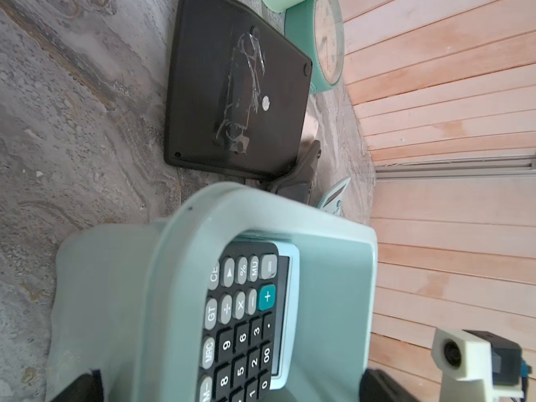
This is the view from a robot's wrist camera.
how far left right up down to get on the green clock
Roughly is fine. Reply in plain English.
Depth aside, aligning with the green clock needs a move of 100 millimetres to the right and 148 millimetres up.

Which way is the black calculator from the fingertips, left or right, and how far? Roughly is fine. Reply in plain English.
To be in line with the black calculator, the fingertips should slide 11 millimetres to the right.

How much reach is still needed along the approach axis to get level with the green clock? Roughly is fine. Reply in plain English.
Only counting the approach direction, the green clock is forward of the fingertip plane by 344 millimetres.

